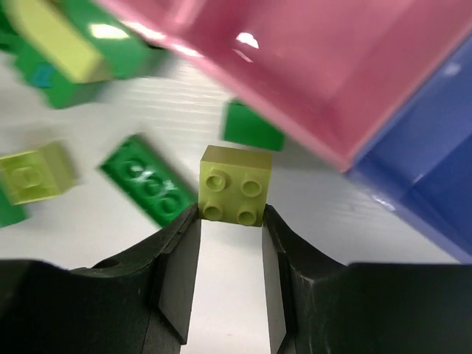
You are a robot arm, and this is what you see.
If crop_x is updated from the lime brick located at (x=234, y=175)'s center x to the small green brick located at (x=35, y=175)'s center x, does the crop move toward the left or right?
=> left
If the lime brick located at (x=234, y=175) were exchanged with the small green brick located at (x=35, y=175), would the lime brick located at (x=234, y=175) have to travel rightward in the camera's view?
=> no
